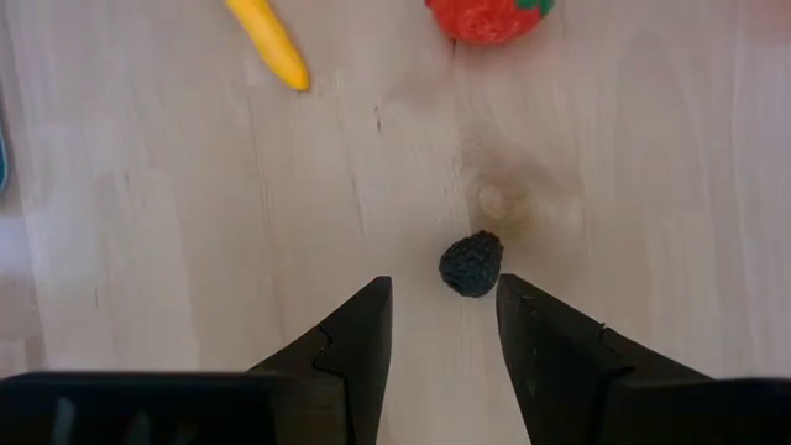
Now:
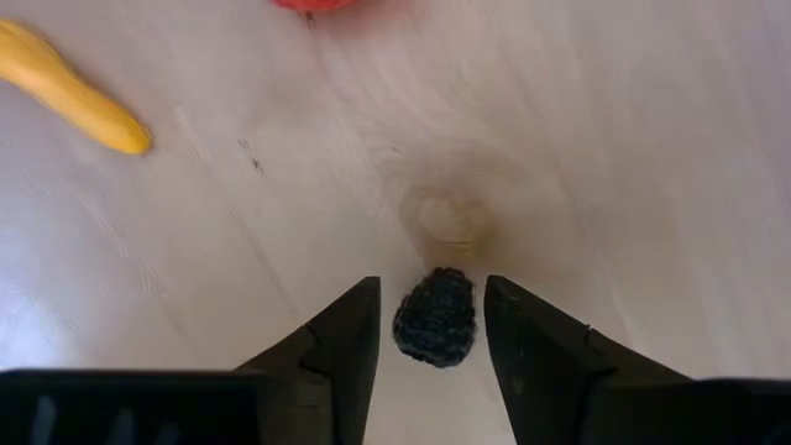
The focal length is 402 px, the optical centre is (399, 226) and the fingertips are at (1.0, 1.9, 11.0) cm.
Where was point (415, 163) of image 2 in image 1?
[488, 158]
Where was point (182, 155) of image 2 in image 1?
[328, 102]
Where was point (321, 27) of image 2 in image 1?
[458, 54]
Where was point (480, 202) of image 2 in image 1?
[523, 197]
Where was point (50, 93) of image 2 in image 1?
[260, 30]
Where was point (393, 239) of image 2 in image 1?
[456, 205]
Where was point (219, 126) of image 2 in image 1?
[363, 91]
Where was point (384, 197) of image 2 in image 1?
[460, 175]
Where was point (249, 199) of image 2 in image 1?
[363, 148]
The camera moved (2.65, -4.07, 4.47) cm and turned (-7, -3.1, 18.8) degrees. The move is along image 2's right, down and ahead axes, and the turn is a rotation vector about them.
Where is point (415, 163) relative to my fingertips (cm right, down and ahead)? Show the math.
Match in image 1: (488, 158)
Lens distortion: small
With the camera's turn undone = (488, 158) rotated by (7, 3.1, -18.8) degrees = (478, 76)
Parallax in y = 76 − 163 = -87 px
Pixels from centre = 76 − 226 = -150 px
Depth = (focal length × move down − pixels from centre × move ahead) ÷ parallax = (402 × (-4.07) − (-150) × 4.47) ÷ (-87) = (-1636.14 − (-670.5)) ÷ (-87) = -965.64 ÷ (-87) = 11.1 cm
Right of the camera = (x − centre x) × depth ÷ focal length = (415 − 399) × 11.1 ÷ 402 = 0.4 cm
Down from the camera = (y − centre y) × depth ÷ focal length = (163 − 226) × 11.1 ÷ 402 = -1.7 cm
From the fingertips = (right, down, depth) − fingertips = (0.4, -1.7, 11.1) − (1.0, 1.9, 11.0) = (-0.6, -3.6, 0.1) cm
Between the fingers? no
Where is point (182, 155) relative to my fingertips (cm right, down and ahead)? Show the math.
Match in image 1: (328, 102)
Lens distortion: small
With the camera's turn undone = (328, 102) rotated by (7, 3.1, -18.8) degrees = (302, 76)
Parallax in x = 302 − 182 = 120 px
Pixels from centre = 302 − 399 = -97 px
Depth = (focal length × move right − pixels from centre × move ahead) ÷ parallax = (402 × 2.65 − (-97) × 4.47) ÷ 120 = (1065.3 − (-433.59)) ÷ 120 = 1498.89 ÷ 120 = 12.5 cm
Right of the camera = (x − centre x) × depth ÷ focal length = (182 − 399) × 12.5 ÷ 402 = -6.7 cm
Down from the camera = (y − centre y) × depth ÷ focal length = (155 − 226) × 12.5 ÷ 402 = -2.2 cm
From the fingertips = (right, down, depth) − fingertips = (-6.7, -2.2, 12.5) − (1.0, 1.9, 11.0) = (-7.7, -4.1, 1.5) cm
Between the fingers? no
